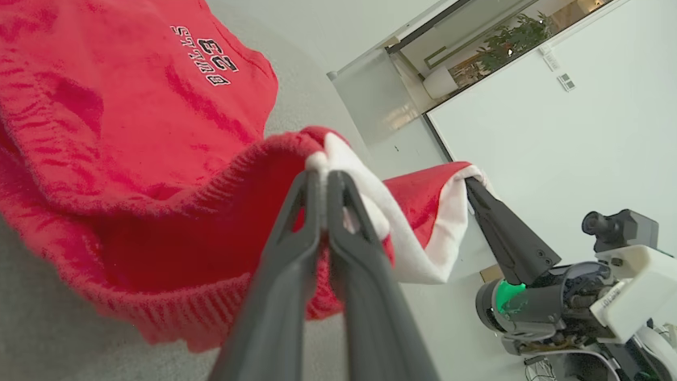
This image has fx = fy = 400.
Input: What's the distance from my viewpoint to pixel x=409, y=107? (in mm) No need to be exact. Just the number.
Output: 3718
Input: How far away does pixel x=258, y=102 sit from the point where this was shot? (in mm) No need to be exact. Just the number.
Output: 340
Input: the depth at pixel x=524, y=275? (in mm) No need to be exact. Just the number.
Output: 285
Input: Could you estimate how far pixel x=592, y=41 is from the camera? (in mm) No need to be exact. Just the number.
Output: 3239
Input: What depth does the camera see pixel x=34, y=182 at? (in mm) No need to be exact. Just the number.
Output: 130
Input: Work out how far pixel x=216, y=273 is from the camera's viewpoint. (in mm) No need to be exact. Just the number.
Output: 140
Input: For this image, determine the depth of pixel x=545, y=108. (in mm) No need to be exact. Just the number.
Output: 3361
